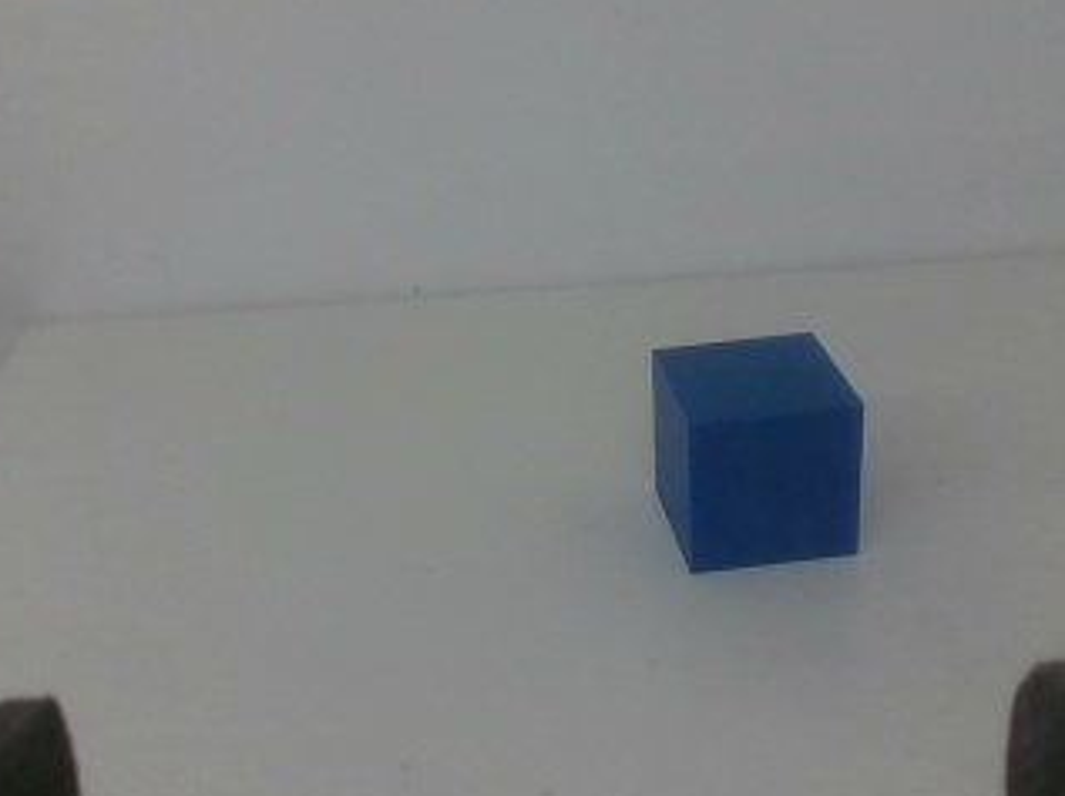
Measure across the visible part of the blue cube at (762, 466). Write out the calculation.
Real span ≈ 6.7 cm
Endpoints: (748, 339), (773, 563)
Apparent span = √((773 - 748)² + (563 - 339)²) = 225 px
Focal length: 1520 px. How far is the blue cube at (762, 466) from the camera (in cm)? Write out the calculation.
Distance = focal length × real span / apparent span = 1520 × 6.7 / 225 = 45.3 cm
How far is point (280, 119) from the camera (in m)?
0.620
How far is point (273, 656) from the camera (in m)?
0.428
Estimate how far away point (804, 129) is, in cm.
62.3
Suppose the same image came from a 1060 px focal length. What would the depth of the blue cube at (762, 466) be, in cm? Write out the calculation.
Distance = focal length × real span / apparent span = 1060 × 6.7 / 225 = 31.6 cm
